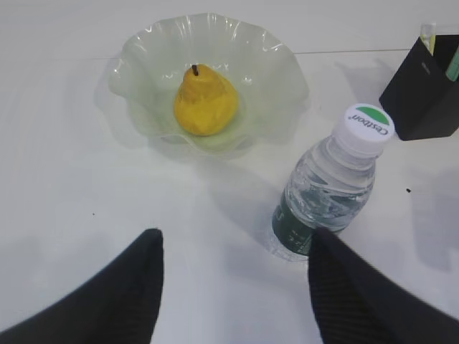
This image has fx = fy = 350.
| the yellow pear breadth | 2.6 inches |
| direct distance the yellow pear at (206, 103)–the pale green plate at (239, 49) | 5.0 inches |
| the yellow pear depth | 14.4 inches |
